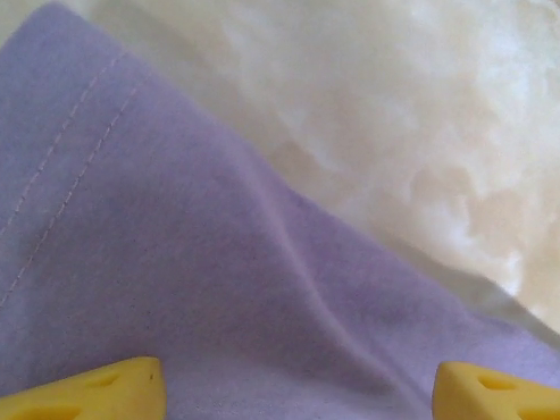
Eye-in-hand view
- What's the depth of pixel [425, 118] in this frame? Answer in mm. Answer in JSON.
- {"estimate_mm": 133}
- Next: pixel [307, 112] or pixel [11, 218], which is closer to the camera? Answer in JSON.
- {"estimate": "pixel [11, 218]"}
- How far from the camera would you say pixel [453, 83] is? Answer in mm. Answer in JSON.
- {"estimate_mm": 137}
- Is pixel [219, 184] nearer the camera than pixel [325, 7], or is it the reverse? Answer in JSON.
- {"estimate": "pixel [219, 184]"}
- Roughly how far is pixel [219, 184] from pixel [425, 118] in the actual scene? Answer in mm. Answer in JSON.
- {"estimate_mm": 68}
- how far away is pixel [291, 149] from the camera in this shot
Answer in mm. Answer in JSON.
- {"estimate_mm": 118}
